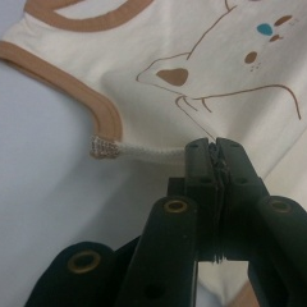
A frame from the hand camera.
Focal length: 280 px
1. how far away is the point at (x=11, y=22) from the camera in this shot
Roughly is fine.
About 22 cm
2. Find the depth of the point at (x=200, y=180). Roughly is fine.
About 8 cm
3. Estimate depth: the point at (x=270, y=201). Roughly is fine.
About 7 cm
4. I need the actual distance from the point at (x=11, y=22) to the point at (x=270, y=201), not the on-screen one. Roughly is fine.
About 23 cm
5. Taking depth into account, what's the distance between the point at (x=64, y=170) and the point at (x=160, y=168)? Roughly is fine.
About 6 cm
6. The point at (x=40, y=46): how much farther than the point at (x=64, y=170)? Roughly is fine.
About 4 cm
